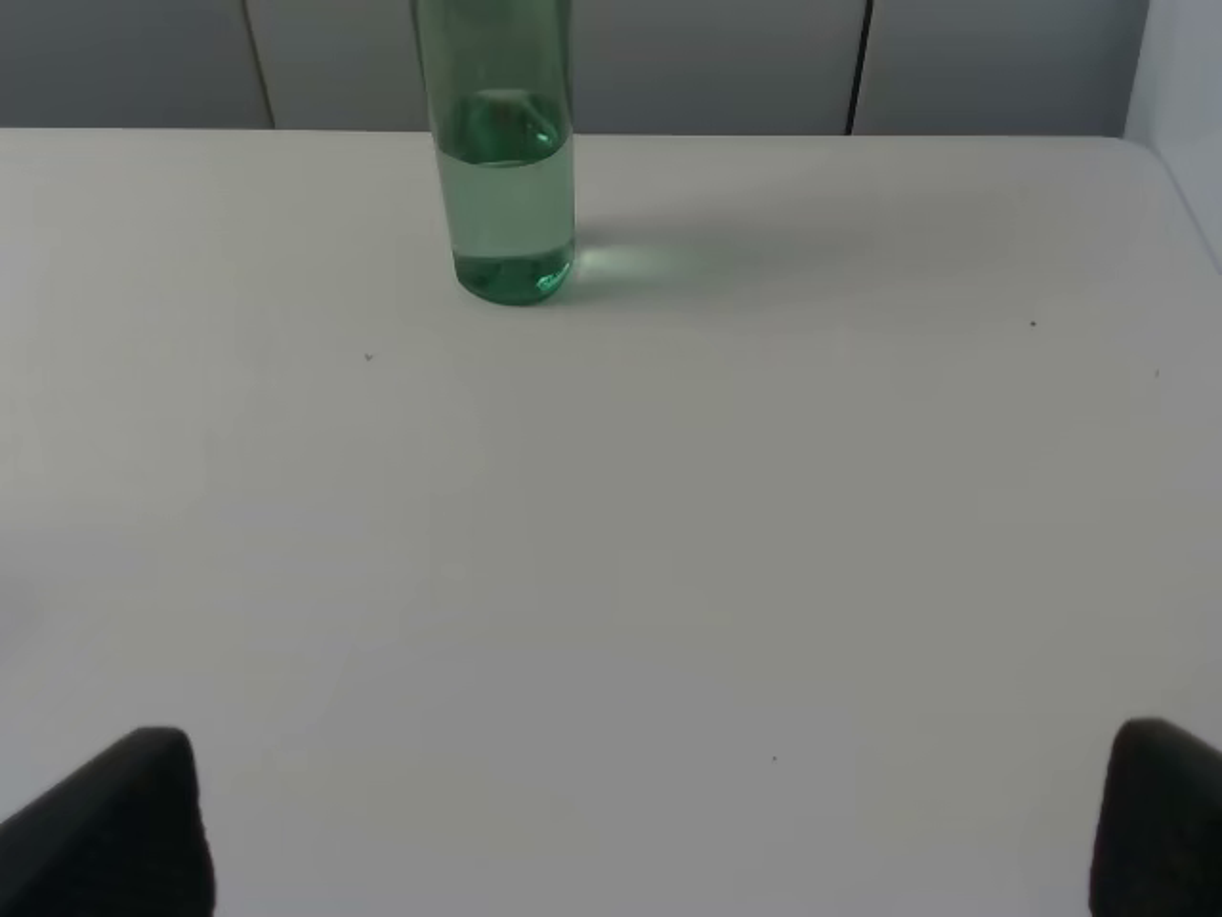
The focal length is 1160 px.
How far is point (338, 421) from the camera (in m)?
0.48
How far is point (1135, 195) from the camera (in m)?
0.59
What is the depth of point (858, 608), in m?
0.41
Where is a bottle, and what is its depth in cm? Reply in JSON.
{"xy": [493, 56], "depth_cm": 44.5}
